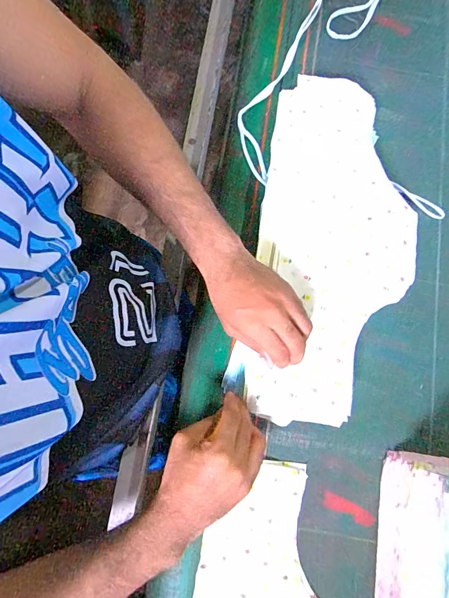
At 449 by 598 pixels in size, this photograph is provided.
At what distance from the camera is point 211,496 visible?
0.334 m

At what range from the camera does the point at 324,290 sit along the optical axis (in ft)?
1.418

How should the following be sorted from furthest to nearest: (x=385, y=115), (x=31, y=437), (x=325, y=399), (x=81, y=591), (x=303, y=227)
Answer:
(x=385, y=115)
(x=303, y=227)
(x=325, y=399)
(x=81, y=591)
(x=31, y=437)

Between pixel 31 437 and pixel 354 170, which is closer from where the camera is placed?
pixel 31 437

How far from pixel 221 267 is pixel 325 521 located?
361 millimetres

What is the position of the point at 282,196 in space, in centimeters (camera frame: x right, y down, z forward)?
(7.9, -14.2, 45.8)

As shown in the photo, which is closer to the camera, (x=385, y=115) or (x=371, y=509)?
(x=371, y=509)

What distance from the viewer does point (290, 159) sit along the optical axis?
46.4cm

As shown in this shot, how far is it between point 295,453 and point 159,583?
23.6cm

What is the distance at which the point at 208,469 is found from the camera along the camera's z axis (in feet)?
1.085

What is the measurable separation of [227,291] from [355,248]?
0.198m

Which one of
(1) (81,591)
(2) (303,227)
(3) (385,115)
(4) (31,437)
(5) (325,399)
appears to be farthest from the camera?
(3) (385,115)

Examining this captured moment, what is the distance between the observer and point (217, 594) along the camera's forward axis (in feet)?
1.348

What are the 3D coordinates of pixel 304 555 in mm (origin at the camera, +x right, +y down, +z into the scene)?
(103, 330, 425)

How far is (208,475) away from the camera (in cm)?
32.9

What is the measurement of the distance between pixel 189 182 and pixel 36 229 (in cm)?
17.2

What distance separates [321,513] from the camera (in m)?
0.438

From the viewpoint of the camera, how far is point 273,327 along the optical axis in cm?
35.5

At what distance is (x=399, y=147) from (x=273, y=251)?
31.8cm

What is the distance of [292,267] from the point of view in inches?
17.20

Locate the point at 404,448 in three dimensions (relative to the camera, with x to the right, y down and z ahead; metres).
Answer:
(0.249, 0.207, 0.458)

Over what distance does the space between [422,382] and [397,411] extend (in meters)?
0.057

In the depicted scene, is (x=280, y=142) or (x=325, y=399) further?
(x=280, y=142)
